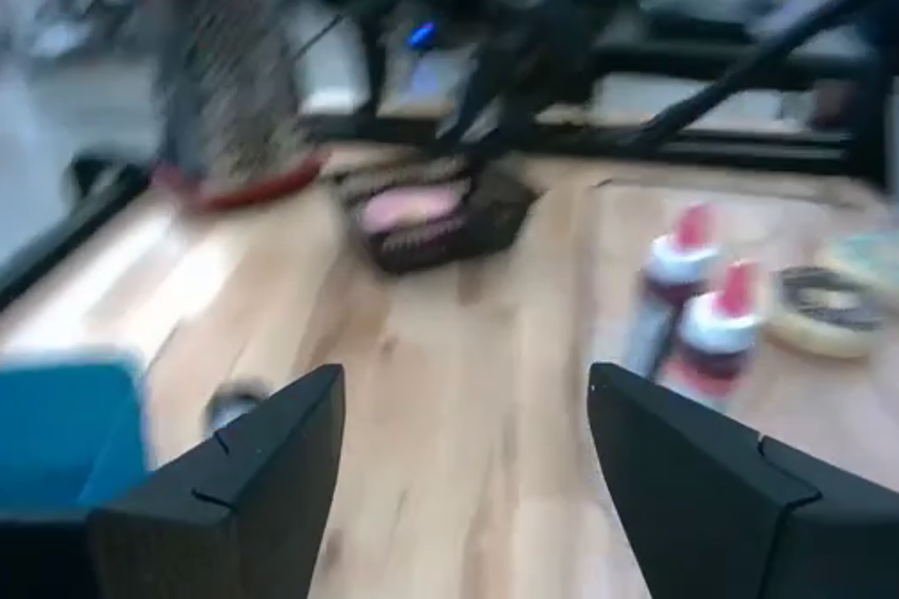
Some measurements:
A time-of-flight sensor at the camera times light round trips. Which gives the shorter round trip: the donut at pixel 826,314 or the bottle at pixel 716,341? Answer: The bottle
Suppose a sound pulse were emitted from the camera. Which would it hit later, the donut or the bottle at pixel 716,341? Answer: The donut
